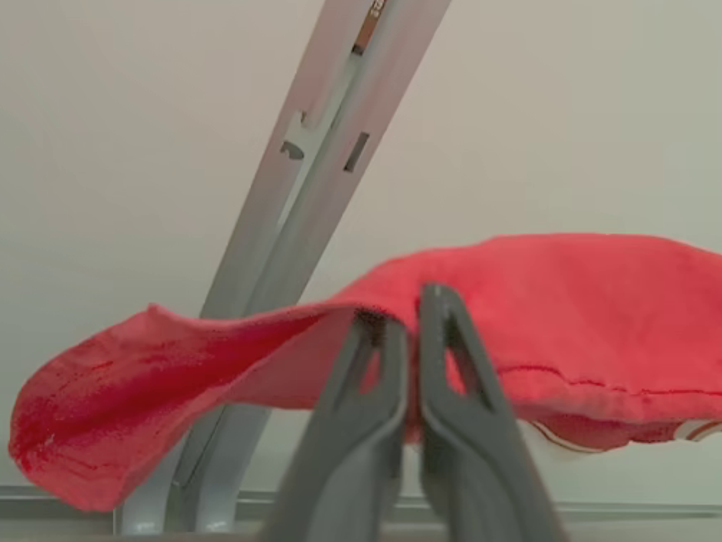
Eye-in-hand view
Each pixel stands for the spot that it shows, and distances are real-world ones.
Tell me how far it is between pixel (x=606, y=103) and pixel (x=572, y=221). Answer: around 11.3 cm
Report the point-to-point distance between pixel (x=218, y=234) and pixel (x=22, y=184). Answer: around 13.7 cm
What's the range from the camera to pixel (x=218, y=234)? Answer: around 53.7 cm
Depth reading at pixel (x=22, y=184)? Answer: around 47.0 cm
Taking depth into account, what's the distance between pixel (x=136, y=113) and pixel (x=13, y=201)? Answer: around 10.4 cm
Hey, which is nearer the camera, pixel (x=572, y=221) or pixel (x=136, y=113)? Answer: pixel (x=136, y=113)
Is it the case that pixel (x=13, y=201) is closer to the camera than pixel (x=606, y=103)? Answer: yes
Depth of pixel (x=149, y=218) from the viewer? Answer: around 51.1 cm
